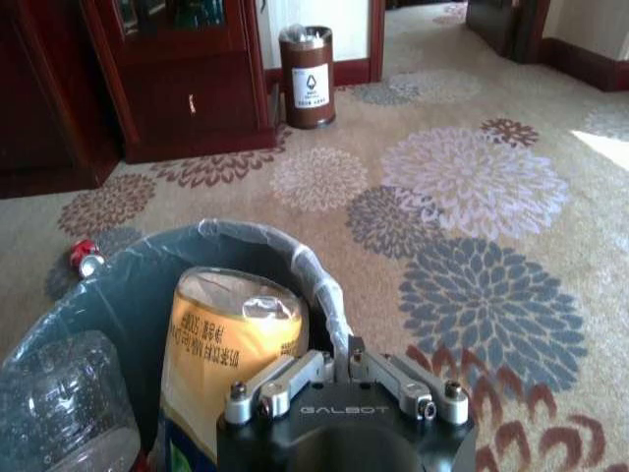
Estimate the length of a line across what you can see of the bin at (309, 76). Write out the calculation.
Actual span ≈ 19.8 cm
Edge pixels: (283, 77), (332, 76)
Apparent span = √((332 - 283)² + (77 - 76)²) = 49 px
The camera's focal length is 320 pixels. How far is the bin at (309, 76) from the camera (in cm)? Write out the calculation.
Distance from the camera = focal length × actual span / apparent span = 320 × 19.8 / 49 = 129.3 cm
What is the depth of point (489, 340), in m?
0.636
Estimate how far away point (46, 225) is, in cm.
102.2
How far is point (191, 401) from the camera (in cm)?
14.9
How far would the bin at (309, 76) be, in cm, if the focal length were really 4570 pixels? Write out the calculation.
Distance from the camera = focal length × actual span / apparent span = 4570 × 19.8 / 49 = 1846.7 cm
